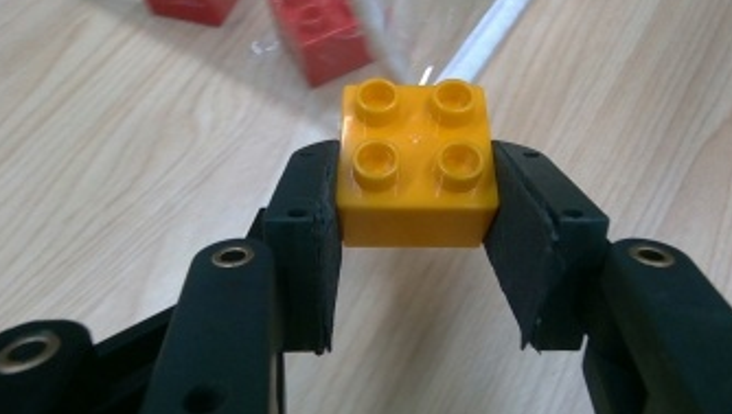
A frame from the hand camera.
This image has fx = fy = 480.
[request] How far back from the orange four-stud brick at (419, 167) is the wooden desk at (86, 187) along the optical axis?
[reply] roughly 57 millimeters
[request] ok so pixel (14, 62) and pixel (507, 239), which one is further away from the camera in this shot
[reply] pixel (14, 62)
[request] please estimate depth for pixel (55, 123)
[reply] roughly 173 millimeters
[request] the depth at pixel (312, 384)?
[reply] roughly 126 millimeters
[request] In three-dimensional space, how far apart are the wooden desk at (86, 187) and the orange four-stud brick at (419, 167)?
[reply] roughly 118 millimeters
